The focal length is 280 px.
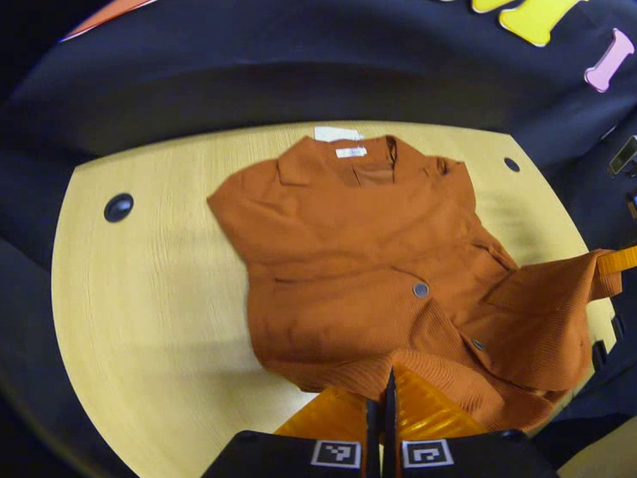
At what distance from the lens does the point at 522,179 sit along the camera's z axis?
0.51 metres

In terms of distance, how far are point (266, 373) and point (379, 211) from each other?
0.28 metres

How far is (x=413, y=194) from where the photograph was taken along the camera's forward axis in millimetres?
406

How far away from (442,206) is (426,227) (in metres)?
0.06

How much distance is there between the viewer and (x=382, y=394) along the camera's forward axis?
0.314 ft

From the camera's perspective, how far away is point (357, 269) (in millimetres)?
335

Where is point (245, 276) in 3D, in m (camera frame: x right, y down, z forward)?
(-0.092, 0.050, 0.330)

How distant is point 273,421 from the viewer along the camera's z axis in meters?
0.25

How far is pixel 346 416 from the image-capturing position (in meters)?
0.08

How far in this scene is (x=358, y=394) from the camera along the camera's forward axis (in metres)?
0.10

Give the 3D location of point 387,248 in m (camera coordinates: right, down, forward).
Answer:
(0.090, 0.013, 0.353)

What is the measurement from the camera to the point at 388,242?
358 mm

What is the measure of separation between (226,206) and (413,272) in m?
0.27

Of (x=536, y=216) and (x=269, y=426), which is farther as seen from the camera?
(x=536, y=216)

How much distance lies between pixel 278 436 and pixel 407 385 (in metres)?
0.06

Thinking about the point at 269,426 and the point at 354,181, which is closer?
the point at 269,426

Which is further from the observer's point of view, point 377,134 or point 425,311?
point 377,134
